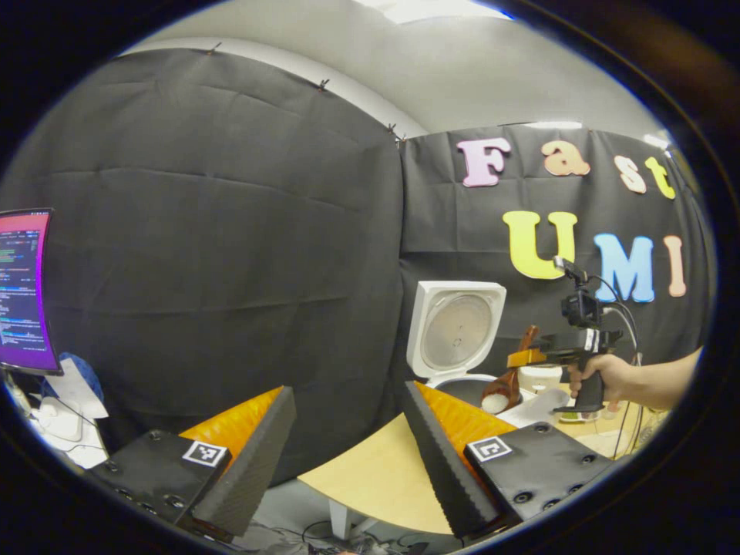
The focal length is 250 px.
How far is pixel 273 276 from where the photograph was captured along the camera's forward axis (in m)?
0.728

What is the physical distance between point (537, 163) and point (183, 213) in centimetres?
143.4

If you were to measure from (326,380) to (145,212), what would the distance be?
0.915 metres

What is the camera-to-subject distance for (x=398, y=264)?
48.79 inches

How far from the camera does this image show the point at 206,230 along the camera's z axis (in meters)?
0.547

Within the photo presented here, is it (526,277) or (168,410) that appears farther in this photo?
(526,277)

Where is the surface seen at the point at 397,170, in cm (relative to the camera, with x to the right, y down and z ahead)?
(16.8, -69.0, 128.3)

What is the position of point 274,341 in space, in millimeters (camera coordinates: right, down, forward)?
(-306, 240, 732)

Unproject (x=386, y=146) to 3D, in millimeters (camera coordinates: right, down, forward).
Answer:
(112, -845, 1215)

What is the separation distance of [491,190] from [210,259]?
1190mm

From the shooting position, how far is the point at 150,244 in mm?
422

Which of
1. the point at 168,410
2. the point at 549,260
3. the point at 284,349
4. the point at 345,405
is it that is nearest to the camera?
the point at 168,410

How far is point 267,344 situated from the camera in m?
0.711

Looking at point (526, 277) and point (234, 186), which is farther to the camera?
point (526, 277)

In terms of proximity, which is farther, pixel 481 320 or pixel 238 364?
pixel 238 364

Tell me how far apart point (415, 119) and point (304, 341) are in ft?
10.848

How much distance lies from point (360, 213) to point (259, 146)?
0.534 meters

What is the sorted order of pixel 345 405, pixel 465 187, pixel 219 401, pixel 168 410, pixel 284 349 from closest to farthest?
pixel 168 410
pixel 219 401
pixel 284 349
pixel 345 405
pixel 465 187

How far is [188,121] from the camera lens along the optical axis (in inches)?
16.70

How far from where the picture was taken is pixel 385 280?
1.171 m

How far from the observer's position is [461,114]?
7.441 ft

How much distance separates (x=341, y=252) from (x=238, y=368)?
2.000ft

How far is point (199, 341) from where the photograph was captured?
0.535 metres
